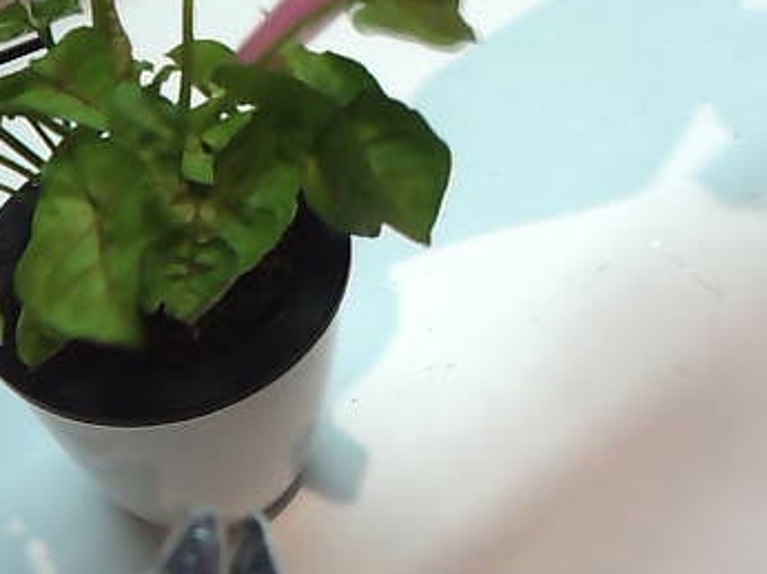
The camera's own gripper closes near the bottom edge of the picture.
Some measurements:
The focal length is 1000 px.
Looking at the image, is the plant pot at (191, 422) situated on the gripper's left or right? left
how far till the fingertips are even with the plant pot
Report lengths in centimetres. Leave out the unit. 16.5
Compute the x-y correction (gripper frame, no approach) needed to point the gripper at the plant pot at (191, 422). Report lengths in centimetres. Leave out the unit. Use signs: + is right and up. -3.4, -14.2
